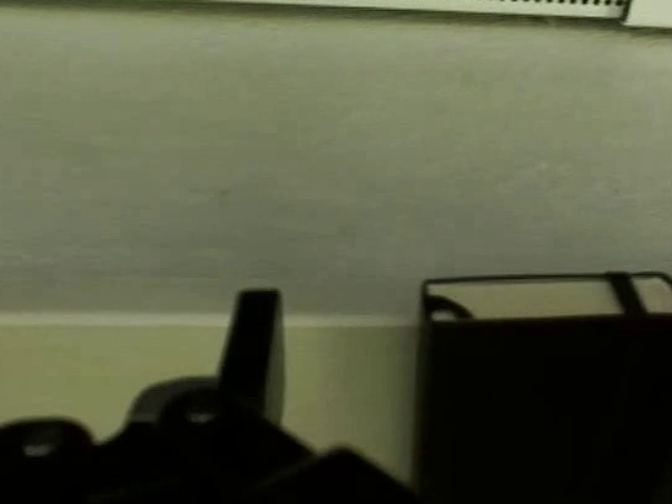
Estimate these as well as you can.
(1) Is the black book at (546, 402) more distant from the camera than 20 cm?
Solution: yep
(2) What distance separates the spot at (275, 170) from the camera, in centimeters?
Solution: 29.4 cm
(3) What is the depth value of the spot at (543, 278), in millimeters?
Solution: 254 mm
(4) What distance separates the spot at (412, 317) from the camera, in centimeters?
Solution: 24.3 cm
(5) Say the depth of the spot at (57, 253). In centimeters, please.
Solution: 25.7 cm
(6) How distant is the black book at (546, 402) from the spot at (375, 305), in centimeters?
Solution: 5.4 cm
